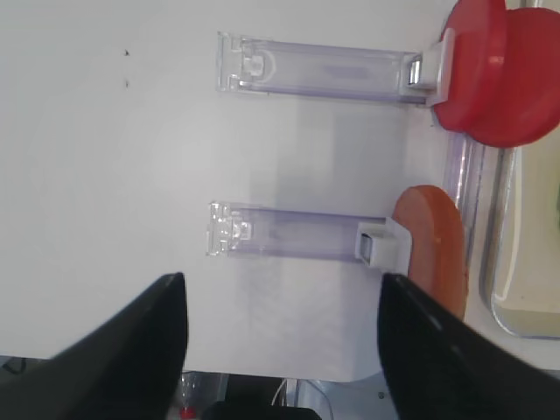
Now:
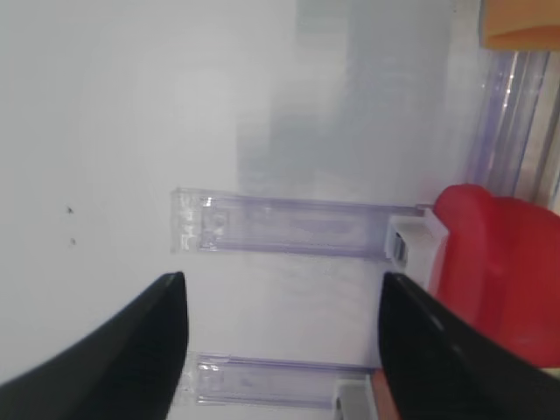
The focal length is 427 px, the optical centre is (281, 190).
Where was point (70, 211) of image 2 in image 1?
[127, 53]
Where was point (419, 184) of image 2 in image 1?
[428, 28]
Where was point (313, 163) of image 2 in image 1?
[339, 9]
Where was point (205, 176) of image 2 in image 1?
[246, 21]
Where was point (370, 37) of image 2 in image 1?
out of view
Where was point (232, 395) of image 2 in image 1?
[261, 245]
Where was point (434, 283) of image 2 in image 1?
[448, 76]
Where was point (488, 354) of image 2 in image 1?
on the gripper
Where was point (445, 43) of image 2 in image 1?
out of view
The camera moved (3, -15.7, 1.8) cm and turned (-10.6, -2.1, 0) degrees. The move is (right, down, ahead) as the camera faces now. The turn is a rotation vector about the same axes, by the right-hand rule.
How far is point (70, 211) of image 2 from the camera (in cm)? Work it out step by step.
Same point in image 1: (127, 53)
Lens distortion: small
Without the rotation = (127, 53) rotated by (10.6, 2.1, 0) degrees = (133, -38)
Shift in y = -38 - 211 = -249 px
Pixels from centre = -38 - 190 = -228 px
Depth = (focal length × move down - pixels from centre × move ahead) / shift = (427 × (-15.7) - (-228) × 1.8) / (-249) = (-6703.9 - (-410.4)) / (-249) = -6293.5 / (-249) = 25.3 cm
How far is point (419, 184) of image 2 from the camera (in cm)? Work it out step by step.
Same point in image 1: (428, 28)
Lens distortion: small
Without the rotation = (428, 28) rotated by (10.6, 2.1, 0) degrees = (461, -74)
Shift in y = -74 - 184 = -258 px
Pixels from centre = -74 - 190 = -264 px
Depth = (focal length × move down - pixels from centre × move ahead) / shift = (427 × (-15.7) - (-264) × 1.8) / (-258) = (-6703.9 - (-475.2)) / (-258) = -6228.7 / (-258) = 24.1 cm
